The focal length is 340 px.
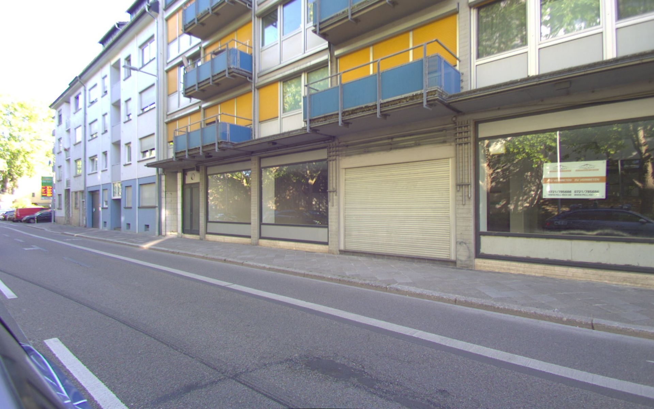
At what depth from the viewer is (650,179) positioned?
15940mm

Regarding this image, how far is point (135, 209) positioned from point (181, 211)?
6053 millimetres

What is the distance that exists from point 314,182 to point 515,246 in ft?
48.9

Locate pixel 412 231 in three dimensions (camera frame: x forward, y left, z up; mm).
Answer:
(8869, -2366, -727)

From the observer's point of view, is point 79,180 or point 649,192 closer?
point 649,192

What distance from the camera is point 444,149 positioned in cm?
831

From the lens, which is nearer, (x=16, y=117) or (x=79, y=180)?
(x=79, y=180)

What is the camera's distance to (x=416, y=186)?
884cm

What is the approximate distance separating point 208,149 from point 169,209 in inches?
294

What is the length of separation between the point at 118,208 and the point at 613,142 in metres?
27.8

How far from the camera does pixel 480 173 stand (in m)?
7.74

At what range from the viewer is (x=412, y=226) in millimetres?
8907

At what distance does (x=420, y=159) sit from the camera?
8.76 meters

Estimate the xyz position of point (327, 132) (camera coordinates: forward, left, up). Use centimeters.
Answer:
(984, -17, 200)

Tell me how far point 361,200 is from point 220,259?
4.66 meters

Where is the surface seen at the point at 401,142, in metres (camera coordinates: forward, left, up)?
(9.09, -2.12, 1.58)

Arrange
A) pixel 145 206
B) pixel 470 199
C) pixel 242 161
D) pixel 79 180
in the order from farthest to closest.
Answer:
pixel 79 180
pixel 145 206
pixel 242 161
pixel 470 199

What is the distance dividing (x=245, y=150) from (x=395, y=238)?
6.58m

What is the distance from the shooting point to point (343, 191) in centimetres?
1042

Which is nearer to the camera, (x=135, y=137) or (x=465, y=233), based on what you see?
(x=465, y=233)

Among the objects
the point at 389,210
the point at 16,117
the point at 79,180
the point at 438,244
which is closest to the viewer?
the point at 438,244

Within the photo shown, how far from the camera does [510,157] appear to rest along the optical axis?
1198cm

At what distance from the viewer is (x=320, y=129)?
30.7 ft
